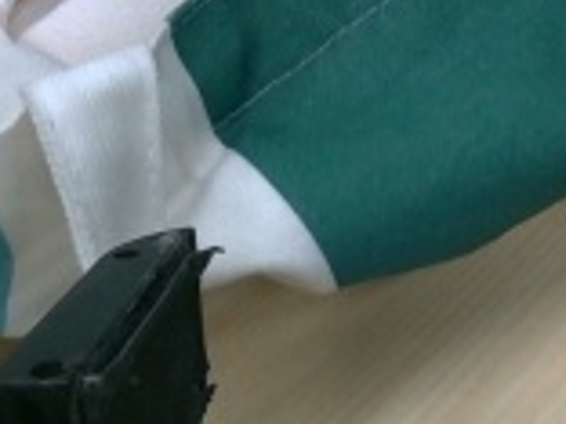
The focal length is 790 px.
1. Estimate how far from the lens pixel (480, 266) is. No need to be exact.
Approximately 21 centimetres
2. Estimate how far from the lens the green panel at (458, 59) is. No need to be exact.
Approximately 17 centimetres
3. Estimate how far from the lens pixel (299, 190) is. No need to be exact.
Approximately 15 centimetres
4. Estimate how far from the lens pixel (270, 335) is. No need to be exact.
Approximately 20 centimetres
